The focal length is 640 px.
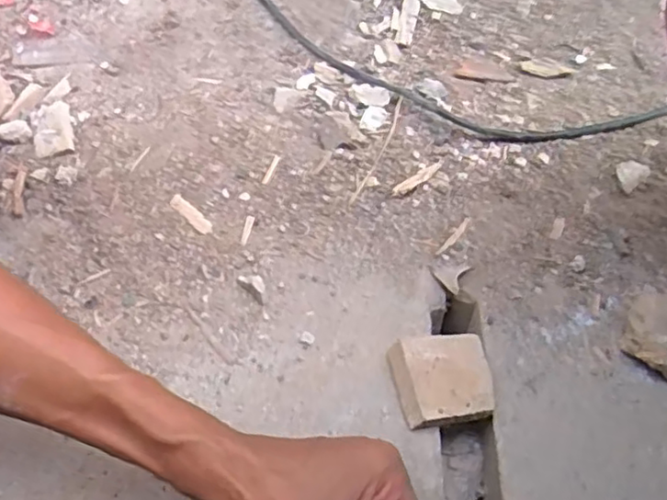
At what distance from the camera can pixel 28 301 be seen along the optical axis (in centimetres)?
30.2

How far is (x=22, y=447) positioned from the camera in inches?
16.30

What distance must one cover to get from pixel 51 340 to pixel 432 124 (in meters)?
0.359

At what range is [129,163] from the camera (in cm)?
53.7

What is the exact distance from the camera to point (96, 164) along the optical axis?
1.760 ft

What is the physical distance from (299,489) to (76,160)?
1.182 feet

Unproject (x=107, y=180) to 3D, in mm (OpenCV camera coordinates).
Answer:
(-185, -57, 525)

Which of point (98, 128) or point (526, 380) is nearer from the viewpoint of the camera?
point (526, 380)

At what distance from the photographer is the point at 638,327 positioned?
0.421 metres

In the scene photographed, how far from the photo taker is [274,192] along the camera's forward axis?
0.522 m

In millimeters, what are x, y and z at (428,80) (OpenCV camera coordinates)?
(83, -149, 565)

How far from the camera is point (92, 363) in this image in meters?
0.297

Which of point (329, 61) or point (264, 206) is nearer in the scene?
point (264, 206)

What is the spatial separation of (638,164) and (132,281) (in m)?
0.407

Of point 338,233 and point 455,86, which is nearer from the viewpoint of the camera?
point 338,233

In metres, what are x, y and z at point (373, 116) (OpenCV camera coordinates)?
(0.034, -0.113, 0.546)

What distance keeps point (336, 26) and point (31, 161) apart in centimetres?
29.1

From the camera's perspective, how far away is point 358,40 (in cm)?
58.5

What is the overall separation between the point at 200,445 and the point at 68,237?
0.875 ft

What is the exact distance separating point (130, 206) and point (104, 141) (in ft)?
0.260

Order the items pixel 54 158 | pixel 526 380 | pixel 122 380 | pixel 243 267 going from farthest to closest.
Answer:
pixel 54 158 → pixel 243 267 → pixel 526 380 → pixel 122 380

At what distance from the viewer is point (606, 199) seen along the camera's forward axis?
1.653ft

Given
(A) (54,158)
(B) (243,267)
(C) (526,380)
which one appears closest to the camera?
(C) (526,380)
